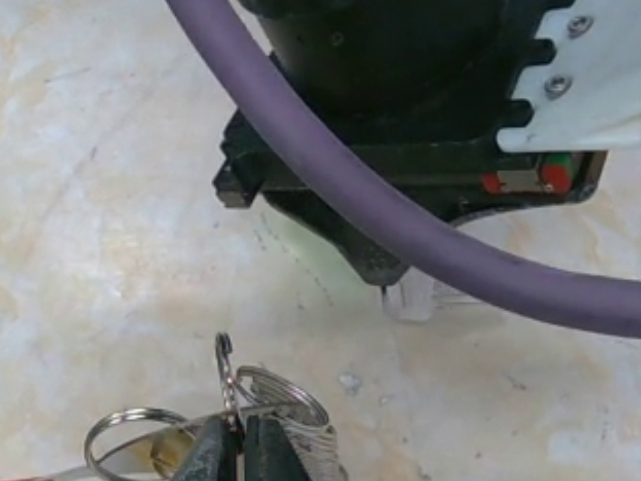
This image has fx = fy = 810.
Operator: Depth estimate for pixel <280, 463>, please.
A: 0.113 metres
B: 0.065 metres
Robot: A
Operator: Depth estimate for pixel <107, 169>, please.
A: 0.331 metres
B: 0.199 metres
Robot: A
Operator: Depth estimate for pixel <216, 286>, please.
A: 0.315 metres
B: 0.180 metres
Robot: A
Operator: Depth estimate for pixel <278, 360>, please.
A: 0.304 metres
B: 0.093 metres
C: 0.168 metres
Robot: A
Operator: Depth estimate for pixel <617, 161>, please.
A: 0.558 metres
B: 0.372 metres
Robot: B
